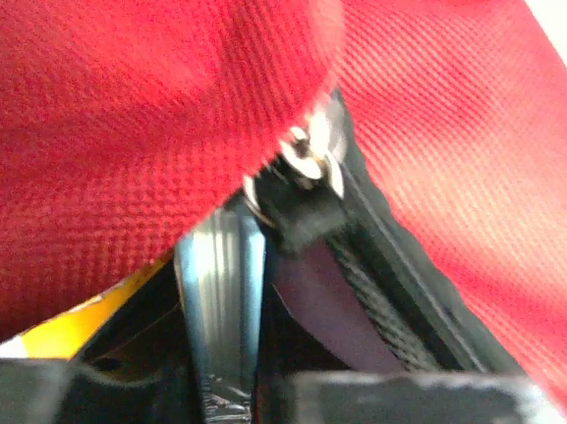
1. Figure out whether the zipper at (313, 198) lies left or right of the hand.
right
